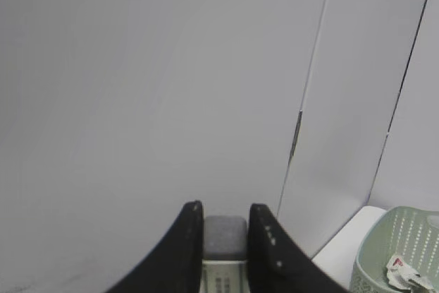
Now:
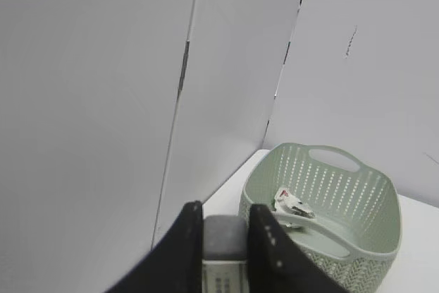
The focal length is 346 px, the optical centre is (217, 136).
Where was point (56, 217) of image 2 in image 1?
hidden
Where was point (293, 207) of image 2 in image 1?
[409, 280]
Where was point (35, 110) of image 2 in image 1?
[178, 186]
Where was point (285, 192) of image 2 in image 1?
[398, 260]
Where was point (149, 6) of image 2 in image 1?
[270, 88]
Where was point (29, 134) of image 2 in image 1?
[172, 206]
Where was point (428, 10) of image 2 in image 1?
out of view
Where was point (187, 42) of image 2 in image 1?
[300, 112]
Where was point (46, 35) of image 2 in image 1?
[192, 126]
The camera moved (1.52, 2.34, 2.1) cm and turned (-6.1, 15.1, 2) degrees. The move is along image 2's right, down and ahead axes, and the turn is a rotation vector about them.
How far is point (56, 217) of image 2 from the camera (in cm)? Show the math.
In image 1: hidden, so can't triangulate
Depth by eye ≈ 21.7 cm
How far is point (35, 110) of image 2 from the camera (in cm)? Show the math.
In image 1: (178, 186)
Lens distortion: small
With the camera's turn undone = (178, 186) rotated by (6.1, -15.1, -2) degrees = (83, 154)
Shift in x = 83 − 35 = 48 px
Pixels from centre = 83 − 217 = -134 px
Depth = (focal length × move right − pixels from centre × move ahead) / shift = (346 × 1.52 − (-134) × 2.1) / 48 = (525.92 − (-281.4)) / 48 = 807.32 / 48 = 16.8 cm
